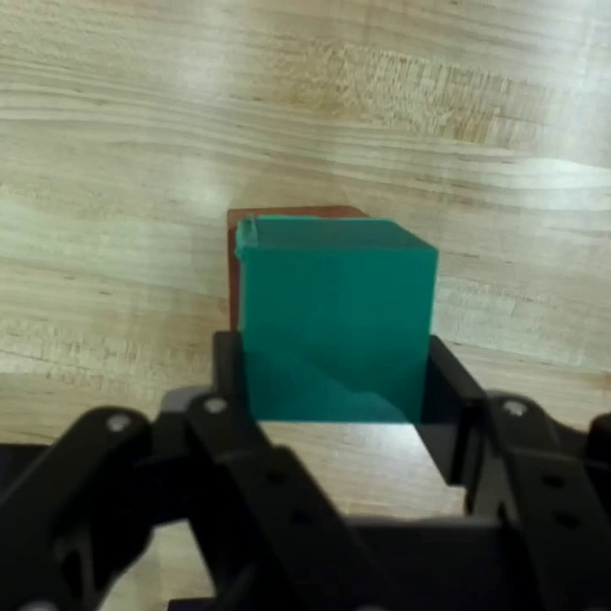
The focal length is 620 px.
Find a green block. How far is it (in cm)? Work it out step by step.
Position in the image: (338, 272)
Edges: (240, 317), (429, 321)
Apparent size = sqrt((429 - 240)^2 + (321 - 317)^2) = 189 px
Physical size: about 4.5 cm
Distance from the camera = focal length * physical size / apparent size = 620 * 4.5 / 189 = 14.8 cm
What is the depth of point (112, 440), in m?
0.111
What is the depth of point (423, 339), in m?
0.149
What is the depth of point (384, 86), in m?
0.234
